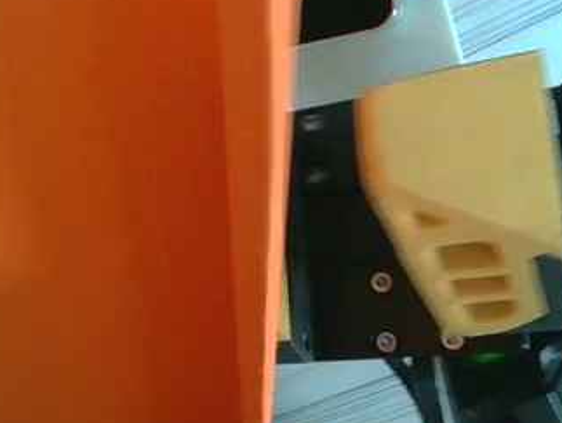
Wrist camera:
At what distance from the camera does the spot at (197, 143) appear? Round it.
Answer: About 0.13 m from the camera.
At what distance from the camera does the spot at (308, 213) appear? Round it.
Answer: About 0.18 m from the camera.
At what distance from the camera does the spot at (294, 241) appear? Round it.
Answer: About 0.17 m from the camera.
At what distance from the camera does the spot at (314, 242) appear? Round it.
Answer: About 0.18 m from the camera.
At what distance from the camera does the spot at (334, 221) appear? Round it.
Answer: About 0.18 m from the camera.
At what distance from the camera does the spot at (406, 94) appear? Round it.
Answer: About 0.10 m from the camera.
